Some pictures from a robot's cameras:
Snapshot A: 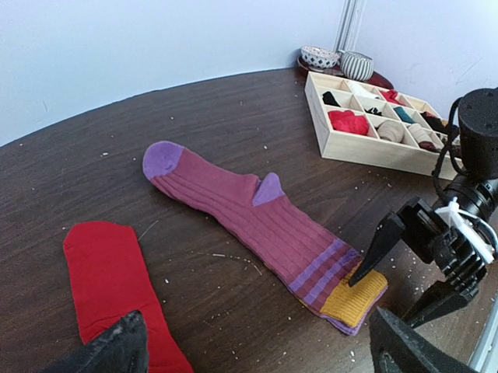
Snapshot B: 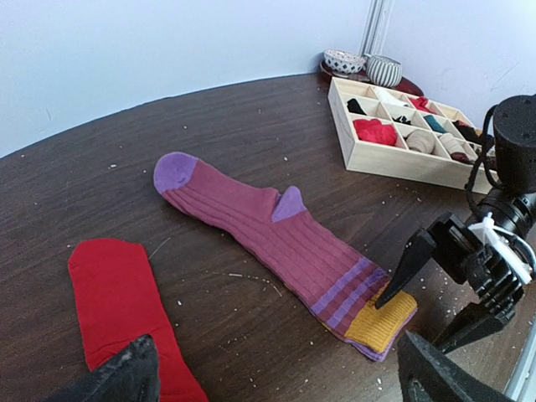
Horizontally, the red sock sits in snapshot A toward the left.
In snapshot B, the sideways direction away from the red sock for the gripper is right.
